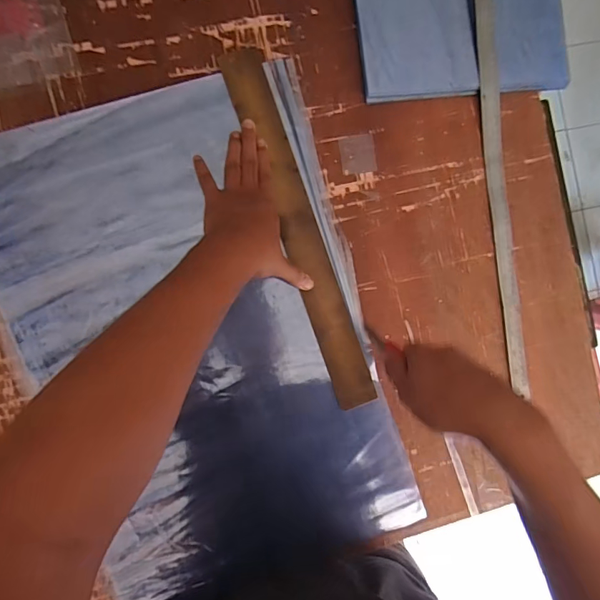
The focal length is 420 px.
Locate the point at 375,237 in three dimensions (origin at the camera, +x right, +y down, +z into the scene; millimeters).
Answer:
(95, -79, 530)

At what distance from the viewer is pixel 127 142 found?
1.558 ft

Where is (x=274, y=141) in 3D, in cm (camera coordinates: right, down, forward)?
(-2.9, -18.6, 49.7)

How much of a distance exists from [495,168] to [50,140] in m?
0.537

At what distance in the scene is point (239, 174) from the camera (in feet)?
1.536

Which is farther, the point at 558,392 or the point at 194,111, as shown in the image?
the point at 558,392

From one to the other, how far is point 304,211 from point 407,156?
6.01 inches

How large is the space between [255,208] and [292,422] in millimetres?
264

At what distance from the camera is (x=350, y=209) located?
526 mm

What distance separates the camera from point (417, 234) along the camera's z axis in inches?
21.25

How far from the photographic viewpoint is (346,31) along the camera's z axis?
522 mm

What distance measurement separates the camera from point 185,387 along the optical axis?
0.976 feet

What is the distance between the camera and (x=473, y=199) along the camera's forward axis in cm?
54.9

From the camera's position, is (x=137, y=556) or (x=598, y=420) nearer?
(x=137, y=556)

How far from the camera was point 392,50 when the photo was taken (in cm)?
52.0

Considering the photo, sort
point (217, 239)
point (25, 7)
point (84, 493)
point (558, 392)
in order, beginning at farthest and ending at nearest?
point (558, 392) > point (25, 7) > point (217, 239) > point (84, 493)

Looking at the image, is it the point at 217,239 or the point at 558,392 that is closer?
the point at 217,239

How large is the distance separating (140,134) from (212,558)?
19.88 inches

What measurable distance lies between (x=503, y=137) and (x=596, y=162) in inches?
53.35

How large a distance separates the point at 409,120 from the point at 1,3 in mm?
481

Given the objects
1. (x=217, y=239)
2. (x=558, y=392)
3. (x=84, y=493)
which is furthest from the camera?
(x=558, y=392)

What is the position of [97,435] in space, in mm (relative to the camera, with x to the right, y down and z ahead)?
(-115, 77, 242)

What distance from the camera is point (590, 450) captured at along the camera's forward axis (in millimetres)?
578
